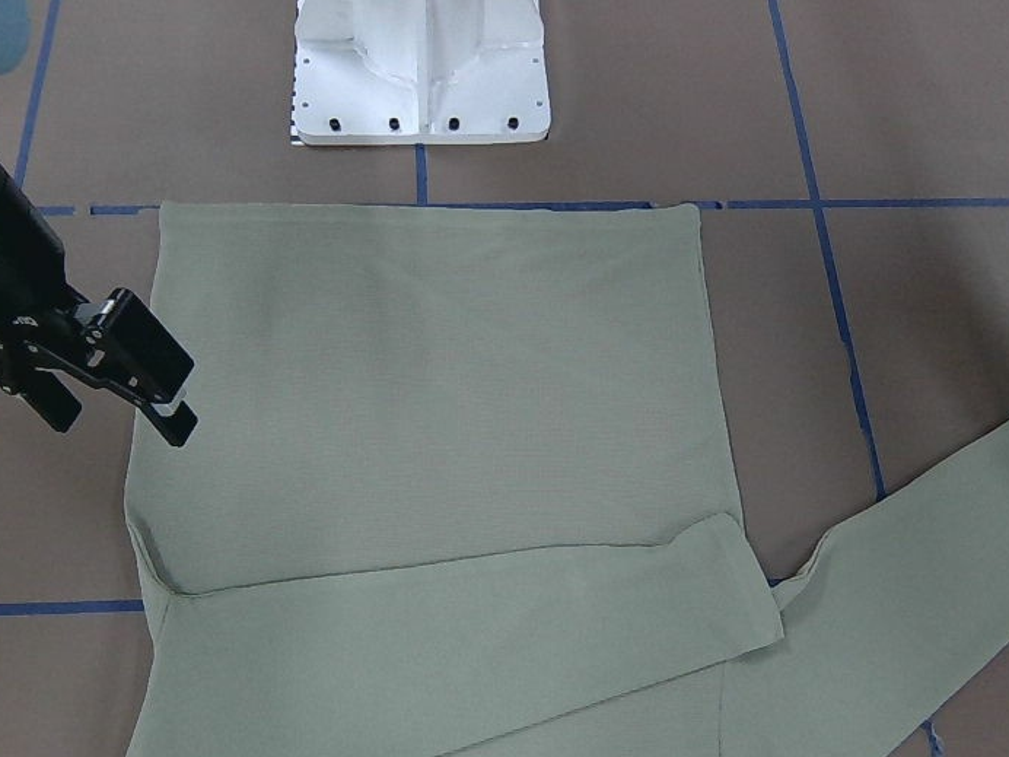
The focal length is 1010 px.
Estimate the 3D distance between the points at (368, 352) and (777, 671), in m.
0.45
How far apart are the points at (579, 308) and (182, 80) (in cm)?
49.2
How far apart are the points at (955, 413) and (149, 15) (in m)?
0.92
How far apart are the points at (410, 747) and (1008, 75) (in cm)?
97.0
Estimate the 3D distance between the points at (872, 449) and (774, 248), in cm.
23.1
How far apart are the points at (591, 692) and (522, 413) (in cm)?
25.7
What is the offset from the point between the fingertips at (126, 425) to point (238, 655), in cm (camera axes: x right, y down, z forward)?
1.4, 17.6, 20.4
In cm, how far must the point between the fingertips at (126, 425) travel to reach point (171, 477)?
27.6
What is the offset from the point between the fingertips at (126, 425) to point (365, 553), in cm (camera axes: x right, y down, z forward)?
11.0, 9.8, 24.7
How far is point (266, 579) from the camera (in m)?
0.83
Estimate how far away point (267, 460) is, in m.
0.88
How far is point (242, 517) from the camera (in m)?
0.85
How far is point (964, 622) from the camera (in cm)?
84.1
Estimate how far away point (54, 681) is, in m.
0.79
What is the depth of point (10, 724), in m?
0.78
